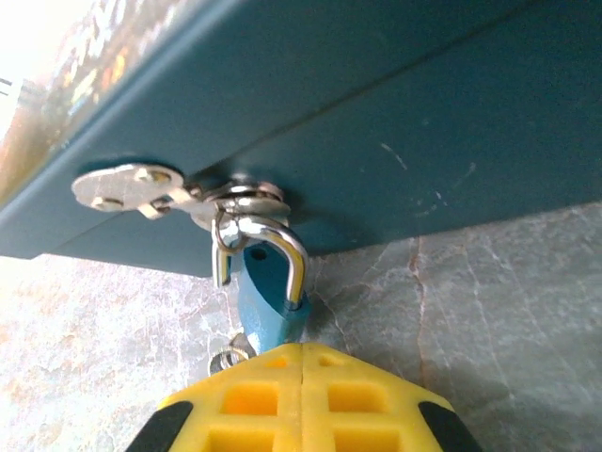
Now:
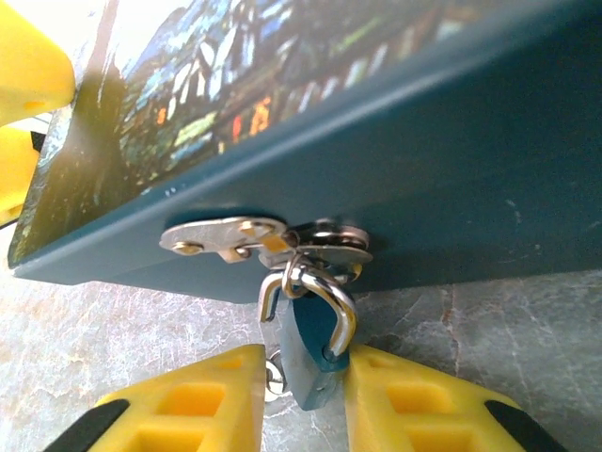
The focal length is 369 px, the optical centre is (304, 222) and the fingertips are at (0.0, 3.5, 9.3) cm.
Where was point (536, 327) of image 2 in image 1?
[497, 265]
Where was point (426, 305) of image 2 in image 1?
[394, 252]
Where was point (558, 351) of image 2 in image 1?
[517, 286]
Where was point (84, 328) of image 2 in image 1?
[74, 303]
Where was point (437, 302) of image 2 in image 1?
[405, 249]
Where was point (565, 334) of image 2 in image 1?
[524, 269]
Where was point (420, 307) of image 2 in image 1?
[389, 255]
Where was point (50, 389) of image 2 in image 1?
[44, 364]
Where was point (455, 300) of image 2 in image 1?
[422, 246]
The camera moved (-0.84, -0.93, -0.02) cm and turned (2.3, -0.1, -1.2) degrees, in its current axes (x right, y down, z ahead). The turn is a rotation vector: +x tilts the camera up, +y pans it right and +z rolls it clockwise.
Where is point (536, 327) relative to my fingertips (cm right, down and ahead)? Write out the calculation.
Match in image 1: (497, 265)
Lens distortion: small
With the camera's turn undone = (497, 265) rotated by (-2.3, 0.1, 1.2) degrees = (498, 284)
Parallax in y = 284 - 327 = -43 px
Pixels from centre = 284 - 222 = 62 px
Depth = (focal length · move down - pixels from centre · move ahead) / parallax = (369 · (-0.93) - 62 · (-0.02)) / (-43) = (-343.17 - (-1.24)) / (-43) = -341.93 / (-43) = 8.0 cm
Right of the camera = (x - centre x) · depth / focal length = (536 - 304) · 8.0 / 369 = 5.0 cm
Down from the camera = (y - centre y) · depth / focal length = (327 - 222) · 8.0 / 369 = 2.3 cm
Offset = (right, down, depth) - fingertips = (5.0, 2.3, 8.0) - (0.0, 3.5, 9.3) = (5.0, -1.2, -1.3) cm
Between the fingers? no
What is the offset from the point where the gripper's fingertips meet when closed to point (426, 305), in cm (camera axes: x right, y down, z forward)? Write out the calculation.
Match in image 1: (394, 252)
Lens distortion: small
With the camera's turn undone = (394, 252) rotated by (-2.3, 0.1, 1.2) degrees = (394, 269)
Parallax in y = 269 - 305 = -36 px
Pixels from centre = 269 - 222 = 47 px
Depth = (focal length · move down - pixels from centre · move ahead) / parallax = (369 · (-0.93) - 47 · (-0.02)) / (-36) = (-343.17 - (-0.94)) / (-36) = -342.23 / (-36) = 9.5 cm
Right of the camera = (x - centre x) · depth / focal length = (426 - 304) · 9.5 / 369 = 3.1 cm
Down from the camera = (y - centre y) · depth / focal length = (305 - 222) · 9.5 / 369 = 2.1 cm
Offset = (right, down, depth) - fingertips = (3.1, 2.1, 9.5) - (0.0, 3.5, 9.3) = (3.1, -1.4, 0.2) cm
Between the fingers? maybe
